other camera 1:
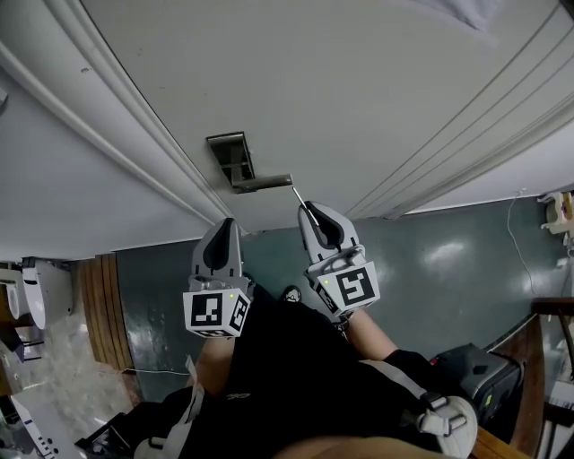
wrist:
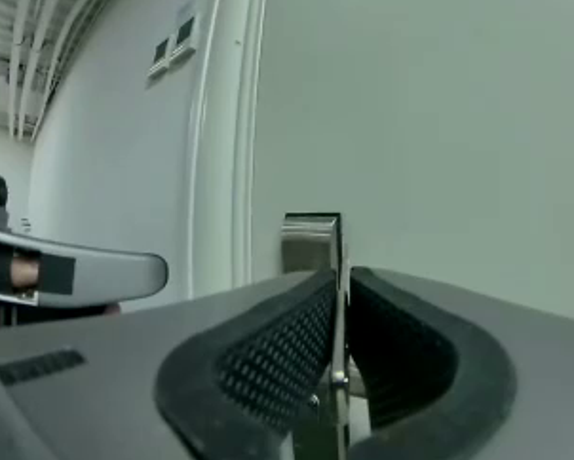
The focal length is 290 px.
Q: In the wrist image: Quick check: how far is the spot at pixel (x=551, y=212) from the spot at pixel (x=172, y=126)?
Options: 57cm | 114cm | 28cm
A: 57cm
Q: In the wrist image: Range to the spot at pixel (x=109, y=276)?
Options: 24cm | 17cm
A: 17cm
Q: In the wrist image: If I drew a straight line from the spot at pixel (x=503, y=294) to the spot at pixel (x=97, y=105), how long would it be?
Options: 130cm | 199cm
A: 130cm
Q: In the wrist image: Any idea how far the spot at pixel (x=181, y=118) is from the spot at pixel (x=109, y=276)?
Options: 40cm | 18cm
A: 40cm
